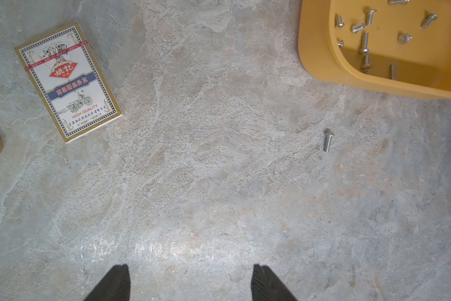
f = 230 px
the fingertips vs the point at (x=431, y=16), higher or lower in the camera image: lower
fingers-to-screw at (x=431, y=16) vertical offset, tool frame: 0.089m up
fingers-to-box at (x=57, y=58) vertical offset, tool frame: 0.058m up
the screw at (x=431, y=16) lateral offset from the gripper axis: 0.304m right
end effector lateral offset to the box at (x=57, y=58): 0.121m left
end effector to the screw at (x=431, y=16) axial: 0.267m
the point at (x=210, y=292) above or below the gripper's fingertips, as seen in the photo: below
